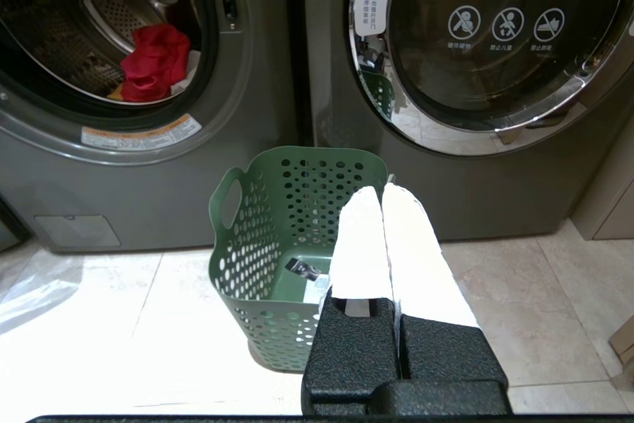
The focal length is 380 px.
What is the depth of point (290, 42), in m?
0.72
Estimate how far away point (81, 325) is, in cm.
83.9
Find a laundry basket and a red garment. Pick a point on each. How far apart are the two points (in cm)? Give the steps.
Laundry basket: pixel (299, 181), depth ≈ 85.6 cm
Red garment: pixel (152, 65), depth ≈ 81.3 cm
Difference in the image plane ≈ 39.5 cm
Depth difference = 85.6 − 81.3 = 4.3 cm
Straight-line distance = √(difference in the image plane² + depth difference²) = √(39.5² + 4.3²) = 39.7 cm
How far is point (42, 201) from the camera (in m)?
0.84
